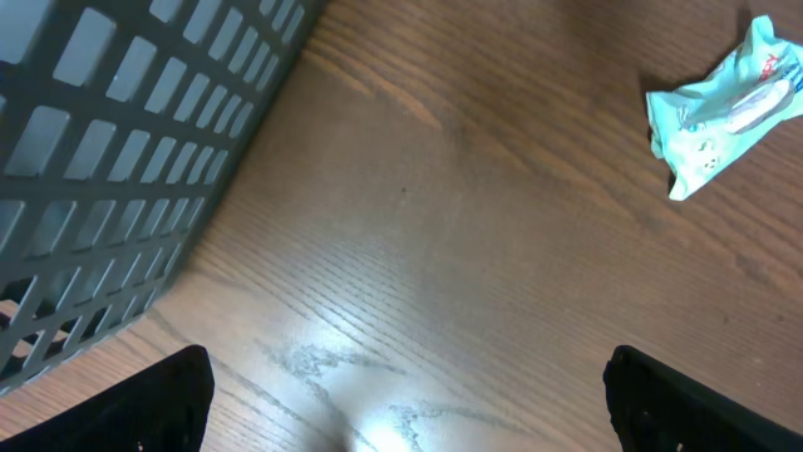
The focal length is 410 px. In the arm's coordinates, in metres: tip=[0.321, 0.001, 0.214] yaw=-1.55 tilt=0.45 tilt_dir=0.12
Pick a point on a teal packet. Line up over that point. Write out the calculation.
Teal packet: pixel (712, 118)
Spot straight below the gripper: (415, 268)
Error right in the picture ≈ 0.195 m
Error up in the picture ≈ 0.107 m
Picture right, in the arm's axes = (cos(yaw), sin(yaw)) = (cos(-1.55), sin(-1.55)) = (0.021, -1.000)
Picture up, in the arm's axes = (-sin(yaw), cos(yaw)) = (1.000, 0.021)
Move = error right × picture right + error up × picture up = 0.195 × (0.021, -1.000) + 0.107 × (1.000, 0.021) = (0.111, -0.193) m
Target = tip + move = (0.321, 0.001) + (0.111, -0.193) = (0.432, -0.192) m
Distance to move = √(0.111² + (-0.193)²) = 0.223 m
Lined up before the move (within 0.02 m)? 0.223 ≥ 0.02, so no
